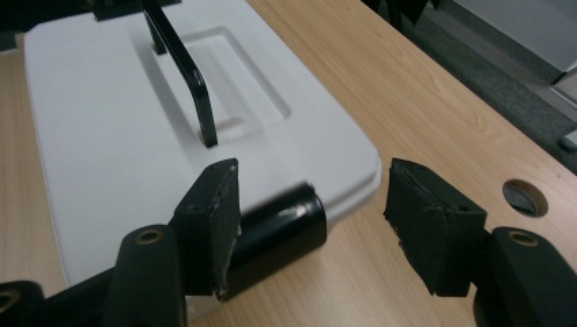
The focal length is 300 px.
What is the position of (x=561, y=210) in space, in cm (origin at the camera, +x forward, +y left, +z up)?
(33.3, -31.1, -5.2)

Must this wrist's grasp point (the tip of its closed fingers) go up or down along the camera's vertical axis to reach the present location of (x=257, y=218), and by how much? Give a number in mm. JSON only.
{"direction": "down", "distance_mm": 20}

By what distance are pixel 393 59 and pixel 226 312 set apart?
419 mm

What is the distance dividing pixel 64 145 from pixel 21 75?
0.312 m

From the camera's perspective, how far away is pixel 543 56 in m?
1.465

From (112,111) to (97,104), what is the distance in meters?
0.013

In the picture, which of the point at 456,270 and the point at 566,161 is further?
the point at 566,161

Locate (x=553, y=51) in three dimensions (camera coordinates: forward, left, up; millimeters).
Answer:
(1425, -1290, 549)

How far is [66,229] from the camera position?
0.515 feet

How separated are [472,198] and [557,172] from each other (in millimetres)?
129

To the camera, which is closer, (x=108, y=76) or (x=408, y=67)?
(x=108, y=76)

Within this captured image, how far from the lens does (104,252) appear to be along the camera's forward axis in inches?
5.89

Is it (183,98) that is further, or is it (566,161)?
(566,161)

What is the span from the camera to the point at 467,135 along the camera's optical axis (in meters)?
0.384

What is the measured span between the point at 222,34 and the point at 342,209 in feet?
0.600

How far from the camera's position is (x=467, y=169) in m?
0.355

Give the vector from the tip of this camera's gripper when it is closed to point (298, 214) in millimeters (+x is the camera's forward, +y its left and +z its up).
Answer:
(45, 3, -19)

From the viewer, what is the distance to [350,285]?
0.897ft

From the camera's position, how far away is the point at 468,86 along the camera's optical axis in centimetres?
141.4

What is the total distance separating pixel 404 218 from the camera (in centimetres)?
8.8

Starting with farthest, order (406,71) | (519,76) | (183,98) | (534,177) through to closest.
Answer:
(519,76), (406,71), (534,177), (183,98)

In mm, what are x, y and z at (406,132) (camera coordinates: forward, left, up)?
(380, -153, 41)

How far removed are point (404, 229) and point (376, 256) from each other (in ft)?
0.722

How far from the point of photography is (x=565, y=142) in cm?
122.2

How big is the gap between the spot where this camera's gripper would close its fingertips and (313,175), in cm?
7.0

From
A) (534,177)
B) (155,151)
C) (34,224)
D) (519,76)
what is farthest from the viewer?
(519,76)

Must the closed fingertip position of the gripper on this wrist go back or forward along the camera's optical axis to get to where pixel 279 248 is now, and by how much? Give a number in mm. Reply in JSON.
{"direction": "forward", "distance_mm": 44}
